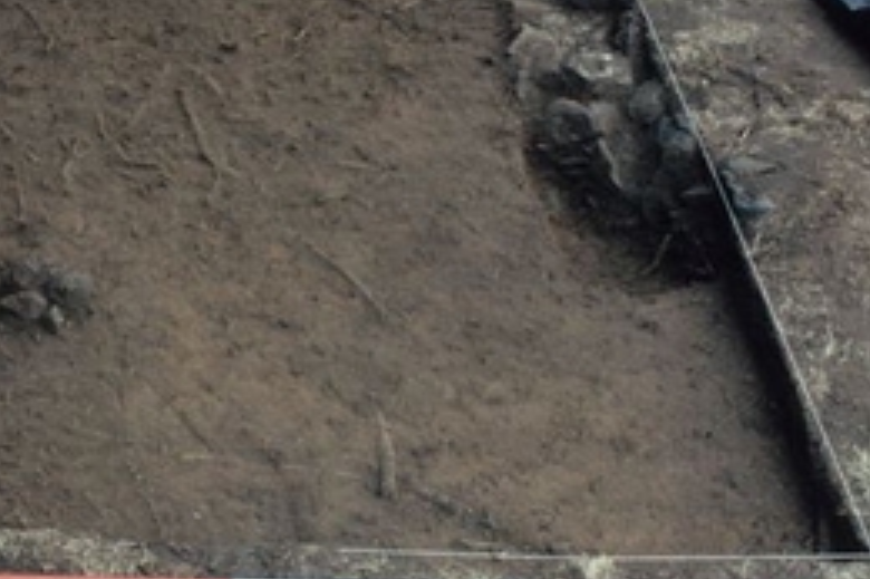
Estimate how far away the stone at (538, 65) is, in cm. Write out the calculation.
Edge pixels: (527, 23), (527, 96)
Actual span ~ 25.2 cm
Span in the image = 96 - 23 = 73 px
Focal length ~ 1620 px
Depth = focal length * actual span / span in the image = 1620 * 25.2 / 73 = 559.2 cm
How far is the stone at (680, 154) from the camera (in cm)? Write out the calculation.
Edge pixels: (667, 116), (685, 192)
Actual span ~ 24.5 cm
Span in the image = sqrt((685 - 667)**2 + (192 - 116)**2) = 78 px
Depth = focal length * actual span / span in the image = 1620 * 24.5 / 78 = 508.8 cm
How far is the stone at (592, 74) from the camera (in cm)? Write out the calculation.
Edge pixels: (564, 74), (629, 74)
Actual span ~ 22.1 cm
Span in the image = 629 - 564 = 65 px
Depth = focal length * actual span / span in the image = 1620 * 22.1 / 65 = 550.8 cm
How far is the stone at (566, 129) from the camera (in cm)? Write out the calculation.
Edge pixels: (569, 97), (569, 156)
Actual span ~ 19.5 cm
Span in the image = 156 - 97 = 59 px
Depth = focal length * actual span / span in the image = 1620 * 19.5 / 59 = 535.4 cm
